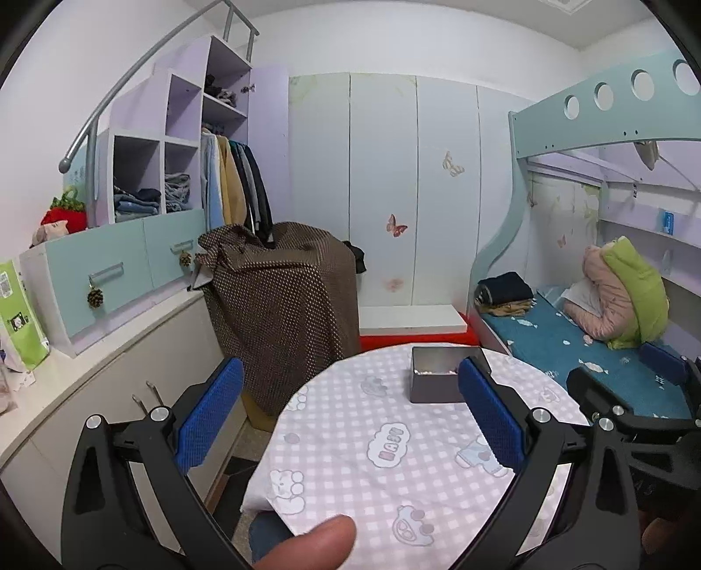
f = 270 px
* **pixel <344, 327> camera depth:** 109 centimetres
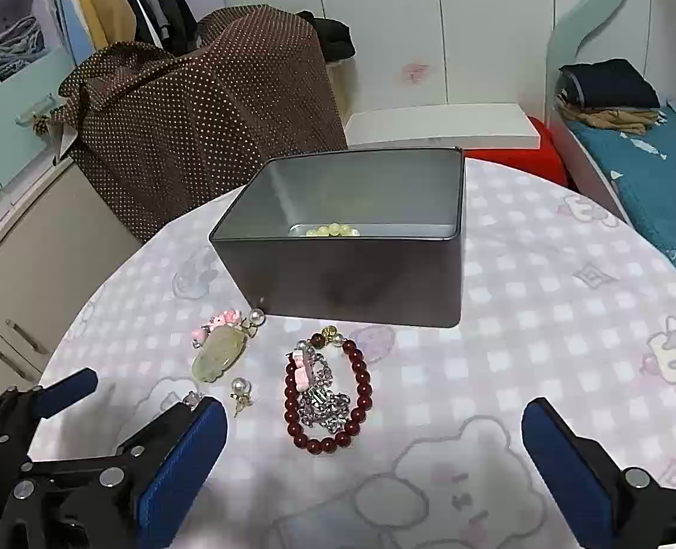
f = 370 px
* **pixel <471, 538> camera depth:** 12 centimetres
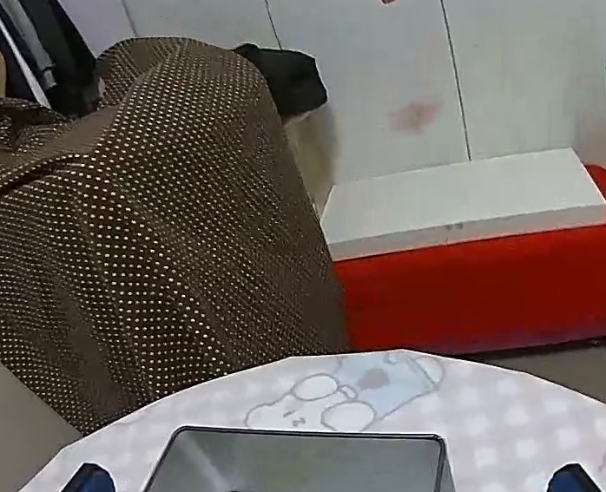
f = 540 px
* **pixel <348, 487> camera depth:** 25 centimetres
